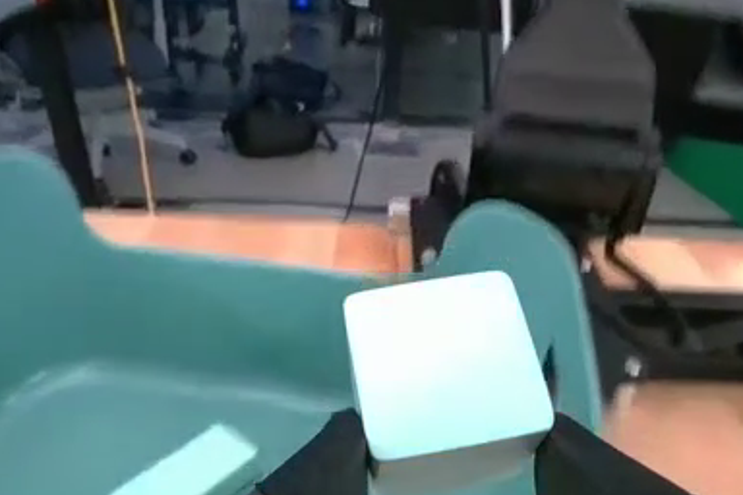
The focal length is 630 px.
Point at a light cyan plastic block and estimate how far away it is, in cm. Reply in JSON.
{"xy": [451, 387], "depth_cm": 10.1}
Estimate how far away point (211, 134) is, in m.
2.732
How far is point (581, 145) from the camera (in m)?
0.269
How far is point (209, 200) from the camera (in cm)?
224.7
